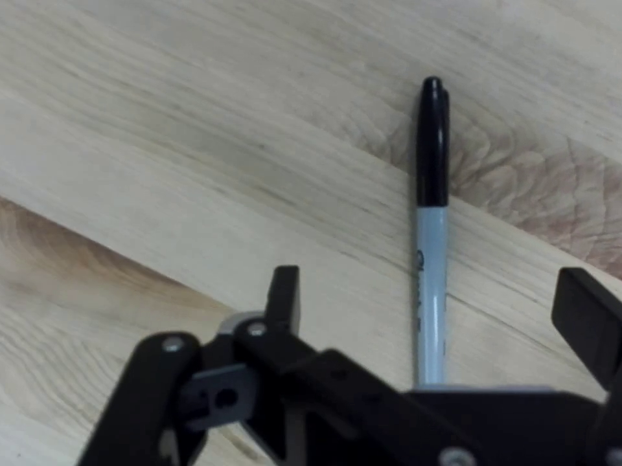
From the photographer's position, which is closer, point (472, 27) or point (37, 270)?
point (472, 27)

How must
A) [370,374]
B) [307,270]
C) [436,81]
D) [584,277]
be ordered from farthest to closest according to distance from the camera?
1. [307,270]
2. [436,81]
3. [584,277]
4. [370,374]

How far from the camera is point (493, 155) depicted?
191mm

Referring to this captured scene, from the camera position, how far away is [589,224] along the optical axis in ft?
0.626

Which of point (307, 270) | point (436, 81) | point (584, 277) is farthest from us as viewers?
point (307, 270)

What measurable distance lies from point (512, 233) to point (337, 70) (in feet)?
0.323

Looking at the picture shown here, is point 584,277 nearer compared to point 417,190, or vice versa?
point 584,277

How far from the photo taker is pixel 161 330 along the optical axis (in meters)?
0.208

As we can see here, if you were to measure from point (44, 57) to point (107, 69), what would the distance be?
2.6 cm

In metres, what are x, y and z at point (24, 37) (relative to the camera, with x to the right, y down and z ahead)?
(-0.115, -0.079, 0.200)

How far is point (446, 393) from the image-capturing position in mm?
96

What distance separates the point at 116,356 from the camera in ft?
0.690

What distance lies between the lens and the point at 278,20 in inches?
7.56

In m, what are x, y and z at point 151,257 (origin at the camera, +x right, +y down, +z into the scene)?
(-0.067, 0.011, 0.205)

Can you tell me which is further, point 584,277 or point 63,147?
point 63,147

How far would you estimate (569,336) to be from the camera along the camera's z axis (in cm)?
14.7

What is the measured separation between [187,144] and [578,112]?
0.525 ft

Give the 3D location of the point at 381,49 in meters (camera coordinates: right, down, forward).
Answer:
(0.028, -0.074, 0.190)

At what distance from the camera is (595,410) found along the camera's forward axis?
3.46 inches

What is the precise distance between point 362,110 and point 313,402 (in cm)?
13.5

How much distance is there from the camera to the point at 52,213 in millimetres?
206

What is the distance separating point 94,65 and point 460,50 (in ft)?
0.485

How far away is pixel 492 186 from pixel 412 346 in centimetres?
7.5
